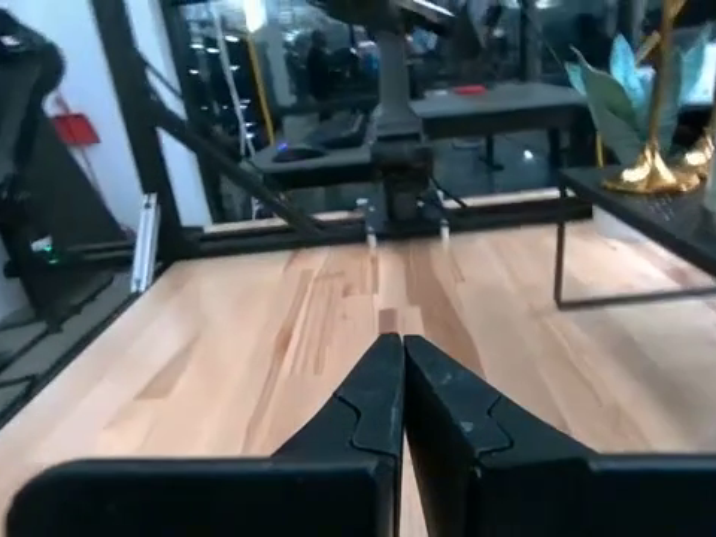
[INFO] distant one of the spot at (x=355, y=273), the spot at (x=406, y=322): The spot at (x=355, y=273)
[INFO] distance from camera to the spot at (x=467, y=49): 41 cm
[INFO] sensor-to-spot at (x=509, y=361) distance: 41 cm
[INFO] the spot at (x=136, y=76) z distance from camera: 65 cm
